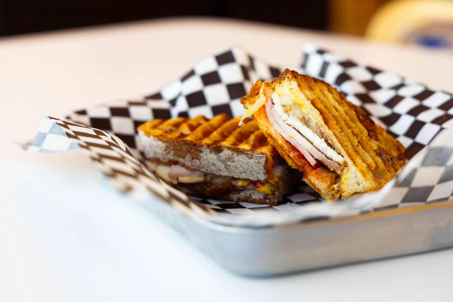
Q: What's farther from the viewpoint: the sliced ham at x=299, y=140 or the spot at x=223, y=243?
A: That would be the sliced ham at x=299, y=140.
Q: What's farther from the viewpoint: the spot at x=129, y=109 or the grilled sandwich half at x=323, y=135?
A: That would be the spot at x=129, y=109.
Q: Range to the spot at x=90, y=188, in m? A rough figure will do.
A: 0.48 m.
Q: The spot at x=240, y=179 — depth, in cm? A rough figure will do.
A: The spot at x=240, y=179 sits about 48 cm away.
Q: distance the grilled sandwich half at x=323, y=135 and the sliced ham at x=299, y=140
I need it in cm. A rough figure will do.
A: It comes to 2 cm.
